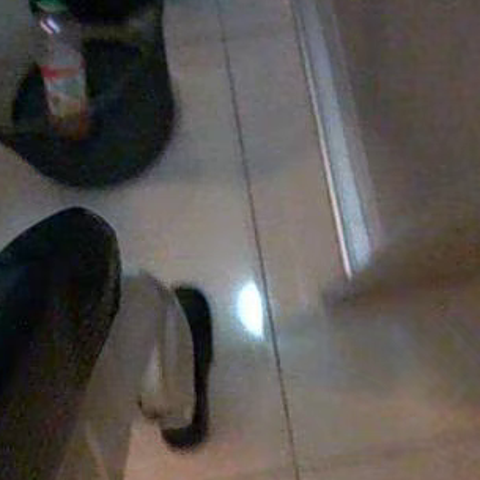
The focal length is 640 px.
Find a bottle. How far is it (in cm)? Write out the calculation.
Location: (62, 57)
Edge pixels: (39, 64), (83, 59)
Apparent size = √((83 − 39)² + (64 − 59)²) = 44 px
Physical size ≈ 4.8 cm
Distance from the camera = focal length × physical size / apparent size = 640 × 4.8 / 44 = 69.8 cm
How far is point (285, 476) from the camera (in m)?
0.677
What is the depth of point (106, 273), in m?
0.097
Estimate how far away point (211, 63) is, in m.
0.812
